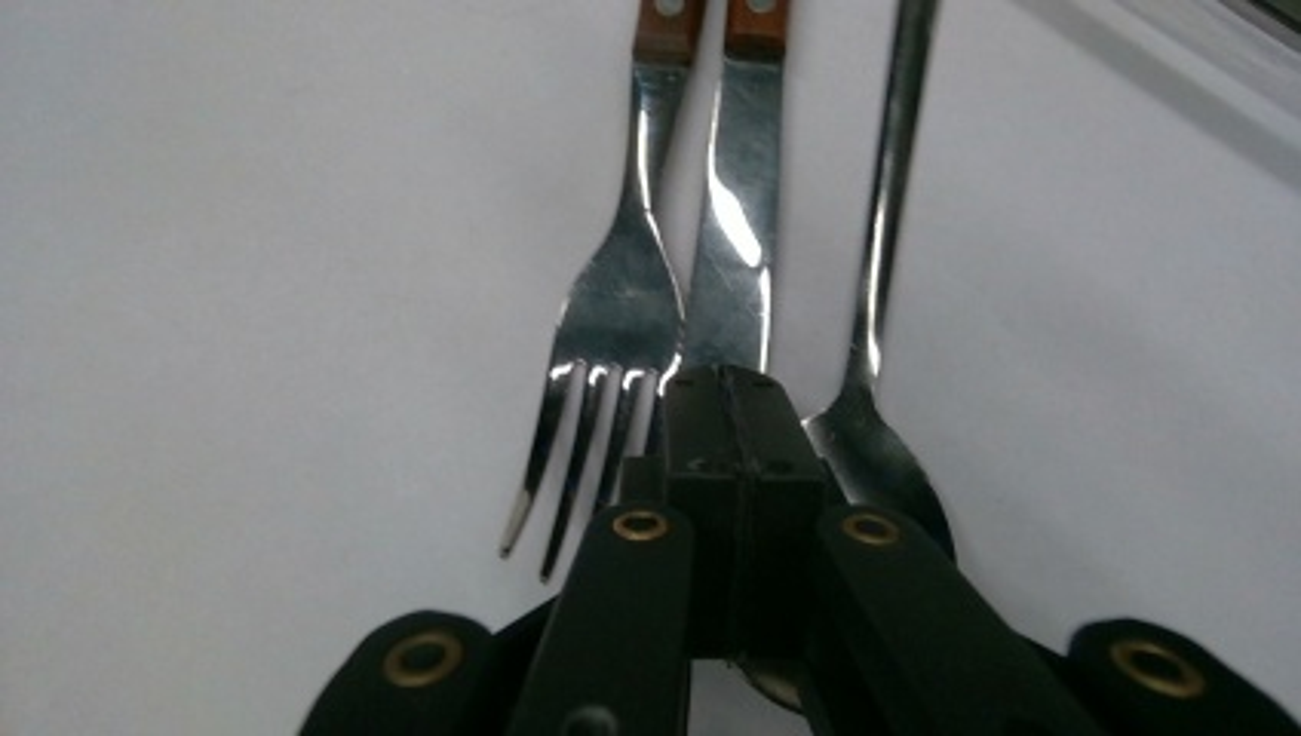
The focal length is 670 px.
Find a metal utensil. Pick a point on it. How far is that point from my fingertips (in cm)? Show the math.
Where the fingertips would meet: pixel (702, 407), depth: about 11.2 cm
Metal utensil: pixel (728, 299), depth: about 12.2 cm
Forward = object depth - fingertip depth = 12.2 - 11.2 = 1.0 cm
Right of the fingertips: about 0.6 cm
Down from the fingertips: about -1.9 cm
Straight-line distance = sqrt(forward^2 + right^2 + down^2) = sqrt(1.0^2 + 0.6^2 + (-1.9)^2) = 2.2 cm
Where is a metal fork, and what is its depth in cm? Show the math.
Position in the image: (621, 314)
Edge pixels: (579, 278), (680, 304)
Apparent size = sqrt((680 - 579)^2 + (304 - 278)^2) = 104 px
Real size: about 2.0 cm
Depth = focal length * real size / apparent size = 670 * 2.0 / 104 = 12.9 cm
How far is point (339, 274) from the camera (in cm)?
12.9
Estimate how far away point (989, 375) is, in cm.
11.7
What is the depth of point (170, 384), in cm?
12.4
